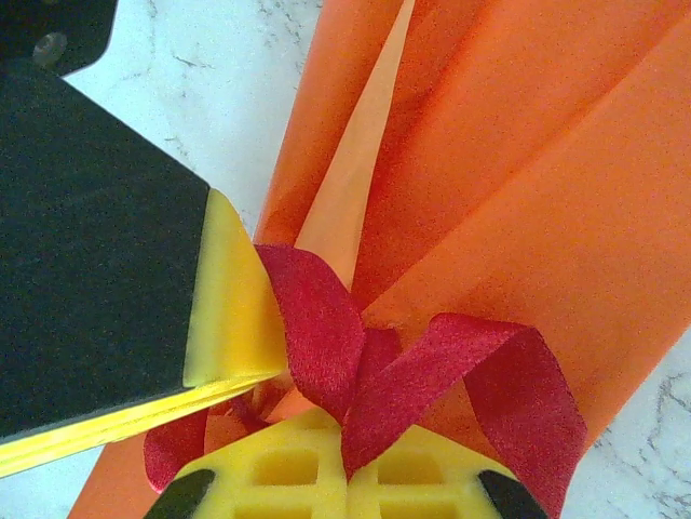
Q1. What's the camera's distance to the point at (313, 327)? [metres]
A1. Roughly 0.085 metres.

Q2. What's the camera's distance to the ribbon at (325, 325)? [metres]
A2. Roughly 0.087 metres.

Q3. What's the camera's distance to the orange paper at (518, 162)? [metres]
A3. Roughly 0.140 metres.

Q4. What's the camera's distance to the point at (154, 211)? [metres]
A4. Roughly 0.066 metres.

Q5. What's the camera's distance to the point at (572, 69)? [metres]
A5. Roughly 0.137 metres.

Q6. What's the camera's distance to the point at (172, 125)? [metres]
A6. Roughly 0.205 metres.

